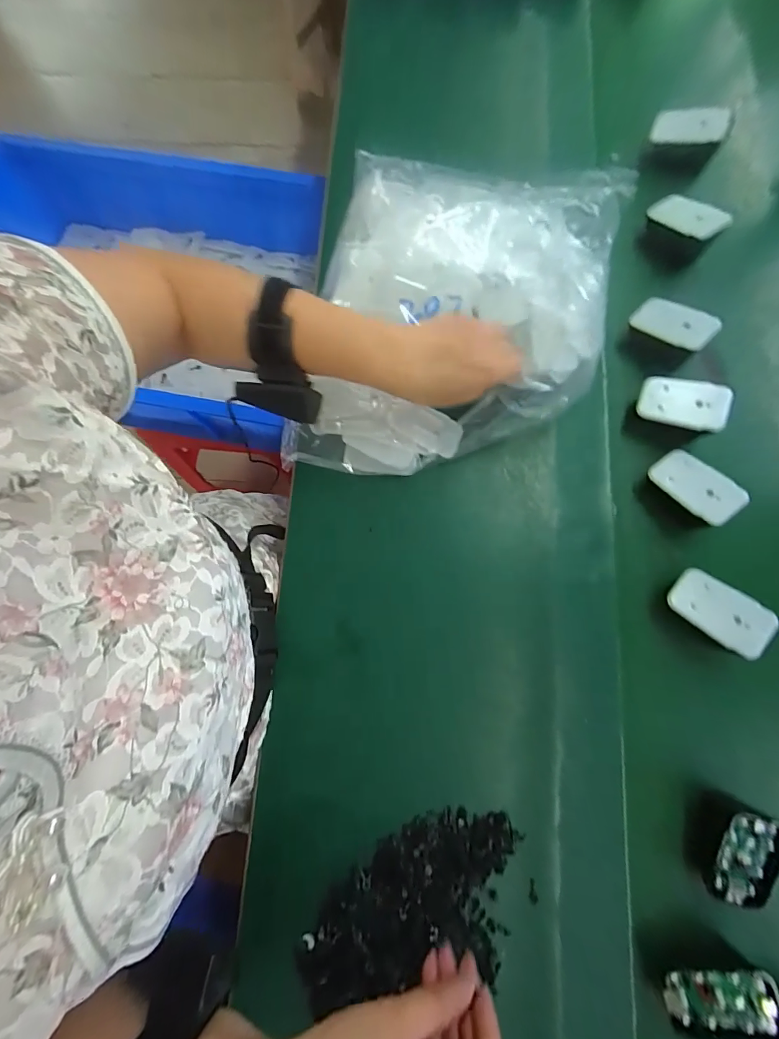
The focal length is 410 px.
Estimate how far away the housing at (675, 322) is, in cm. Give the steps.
Edge pixels: (634, 311), (714, 337)
Physical size ≈ 7.8 cm
Apparent size = √((714 − 634)² + (337 − 311)²) = 84 px
Depth = focal length × physical size ÷ apparent size = 410 × 7.8 ÷ 84 = 38.1 cm
